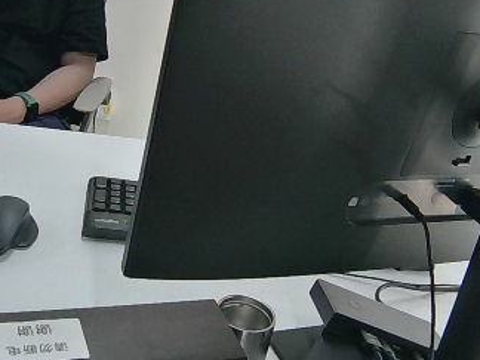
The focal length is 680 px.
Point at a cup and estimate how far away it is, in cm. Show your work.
Pixel: (251, 319)
Endpoints: (240, 295), (264, 356)
Size in the image = sqrt((264 - 240)^2 + (356 - 295)^2) = 66 px
Actual size: about 6.2 cm
Distance from the camera = focal length * actual size / size in the image = 680 * 6.2 / 66 = 63.9 cm
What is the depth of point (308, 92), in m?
0.474
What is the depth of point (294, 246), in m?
0.549
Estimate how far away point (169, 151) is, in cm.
46.8
